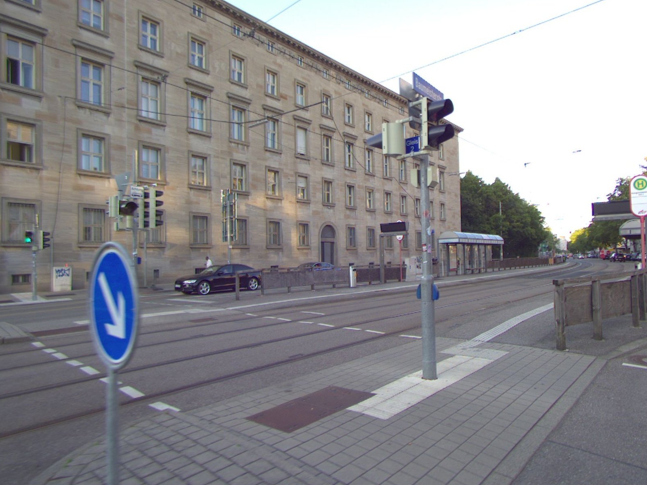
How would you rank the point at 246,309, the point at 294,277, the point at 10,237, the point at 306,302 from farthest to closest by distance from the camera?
the point at 10,237 → the point at 294,277 → the point at 306,302 → the point at 246,309

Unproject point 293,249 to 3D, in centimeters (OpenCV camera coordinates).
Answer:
(-266, 56, 3575)

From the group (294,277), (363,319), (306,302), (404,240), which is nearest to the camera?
(363,319)

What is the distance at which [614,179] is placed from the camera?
66263 mm

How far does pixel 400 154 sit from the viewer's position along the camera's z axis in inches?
194

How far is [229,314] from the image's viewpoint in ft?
37.2

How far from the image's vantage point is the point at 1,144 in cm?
2174

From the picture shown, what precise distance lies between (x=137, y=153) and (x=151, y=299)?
43.9ft

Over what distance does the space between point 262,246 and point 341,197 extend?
36.2ft

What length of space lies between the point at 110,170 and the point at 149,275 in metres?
7.16

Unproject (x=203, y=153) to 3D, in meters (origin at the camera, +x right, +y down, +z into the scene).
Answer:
(-8.71, -6.25, 29.89)

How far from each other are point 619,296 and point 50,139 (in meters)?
27.0

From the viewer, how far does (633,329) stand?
6986 millimetres

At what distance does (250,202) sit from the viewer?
32683 mm

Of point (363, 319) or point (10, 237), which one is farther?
point (10, 237)

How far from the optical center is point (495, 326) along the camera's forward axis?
7.87 m

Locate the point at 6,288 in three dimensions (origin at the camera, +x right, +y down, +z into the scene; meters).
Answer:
(-16.28, 2.31, 21.72)

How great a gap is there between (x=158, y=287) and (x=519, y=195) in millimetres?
69894

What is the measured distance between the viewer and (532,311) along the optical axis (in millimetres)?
9509

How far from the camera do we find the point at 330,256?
40456 mm

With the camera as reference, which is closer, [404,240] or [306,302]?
[306,302]

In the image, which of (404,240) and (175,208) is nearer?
(175,208)

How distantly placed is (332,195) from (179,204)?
51.4 feet
